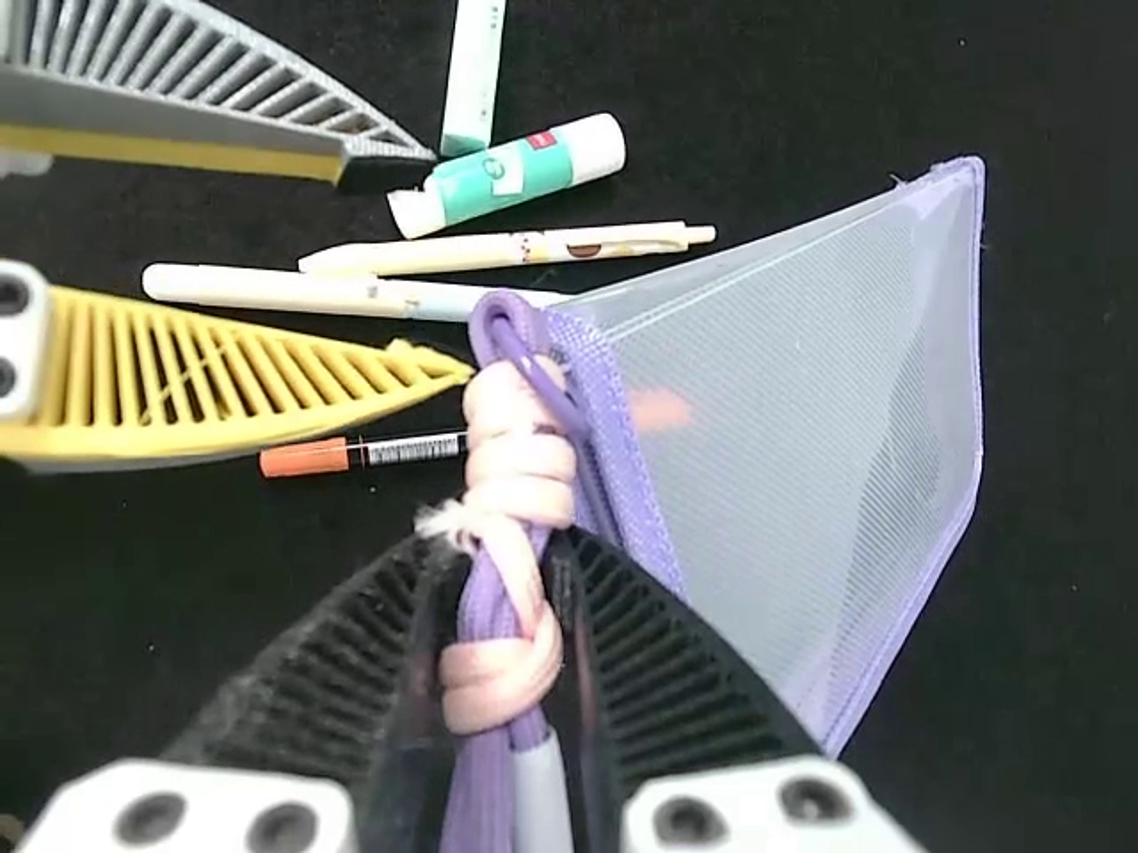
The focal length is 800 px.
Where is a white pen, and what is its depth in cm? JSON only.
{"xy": [653, 239], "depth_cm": 27.9}
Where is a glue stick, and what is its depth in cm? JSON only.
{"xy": [475, 185], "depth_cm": 26.2}
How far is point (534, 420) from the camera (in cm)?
11.7
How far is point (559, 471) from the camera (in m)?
0.115
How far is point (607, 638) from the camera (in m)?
0.096
